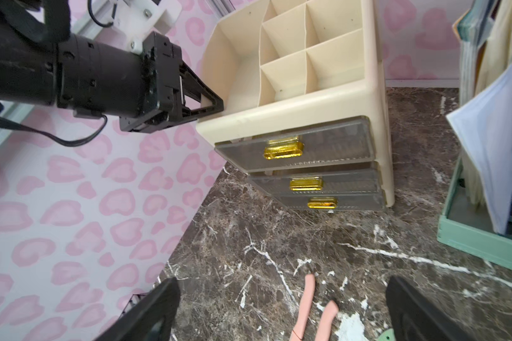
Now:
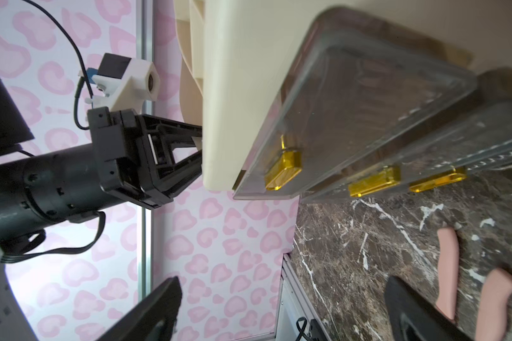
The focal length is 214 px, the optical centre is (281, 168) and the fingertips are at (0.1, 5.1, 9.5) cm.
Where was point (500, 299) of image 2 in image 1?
[329, 320]
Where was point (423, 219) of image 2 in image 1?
[297, 267]
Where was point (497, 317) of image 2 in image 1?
[326, 332]
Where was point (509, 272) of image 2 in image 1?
[336, 303]
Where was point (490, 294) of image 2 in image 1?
[325, 317]
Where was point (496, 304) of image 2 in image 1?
[327, 324]
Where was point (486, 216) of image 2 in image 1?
[331, 269]
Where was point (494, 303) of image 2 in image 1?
[326, 324]
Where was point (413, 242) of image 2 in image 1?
[287, 284]
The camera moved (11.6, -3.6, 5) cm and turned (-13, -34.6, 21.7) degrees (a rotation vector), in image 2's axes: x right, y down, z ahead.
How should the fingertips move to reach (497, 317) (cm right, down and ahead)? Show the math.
In image 1: (326, 332)
Lens distortion: small, but non-square pixels can throw off triangulation
Estimated depth ~ 18.9 cm
Right of the camera ~ 19.2 cm
Down from the camera ~ 12.3 cm
Offset = (right, down, depth) - fingertips = (19.2, 12.3, 18.9) - (0.1, 5.1, 9.5) = (19.1, 7.2, 9.4) cm
Is that point where the fingertips would close? no
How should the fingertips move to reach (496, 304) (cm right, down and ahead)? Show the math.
In image 1: (327, 324)
Lens distortion: small, but non-square pixels can throw off triangulation
Estimated depth ~ 18.9 cm
Right of the camera ~ 19.1 cm
Down from the camera ~ 11.2 cm
Offset = (right, down, depth) - fingertips = (19.1, 11.2, 18.9) - (0.1, 5.1, 9.5) = (19.0, 6.1, 9.4) cm
Is that point where the fingertips would close? no
